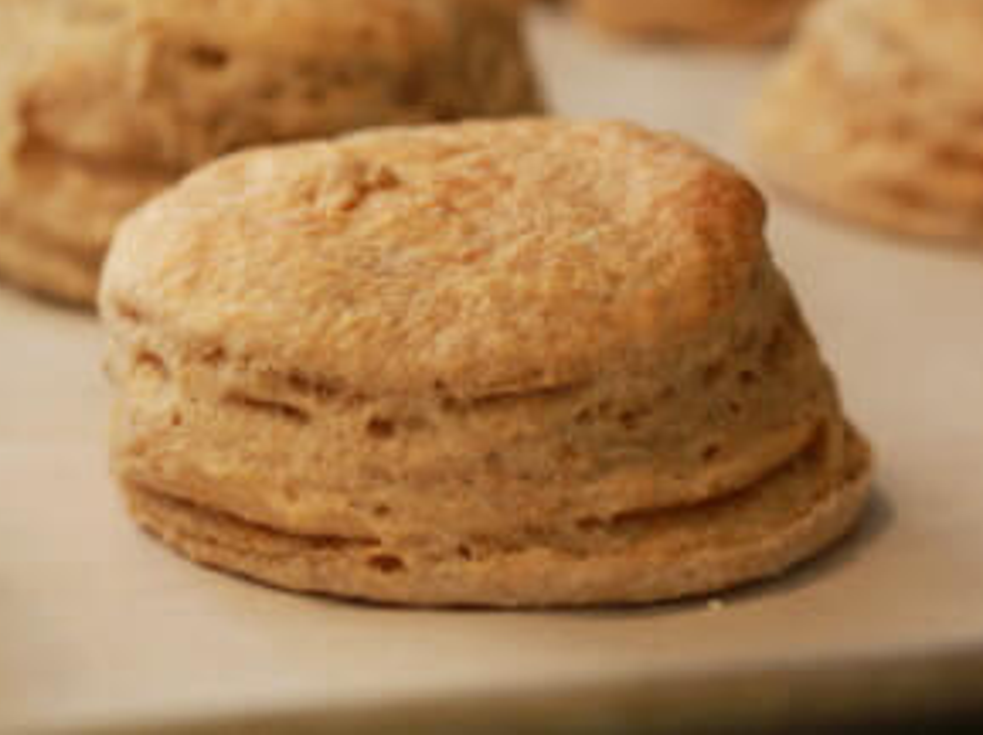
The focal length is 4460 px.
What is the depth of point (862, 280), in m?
0.481
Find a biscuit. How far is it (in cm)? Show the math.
Pixel: (474, 372)
Endpoints: (107, 338), (841, 413)
Apparent size = √((841 - 107)² + (413 - 338)²) = 738 px
Actual size ≈ 6.5 cm
Depth = focal length · actual size / apparent size = 4460 · 6.5 / 738 = 39.3 cm
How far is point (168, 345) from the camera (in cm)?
39.7
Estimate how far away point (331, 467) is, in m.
0.390
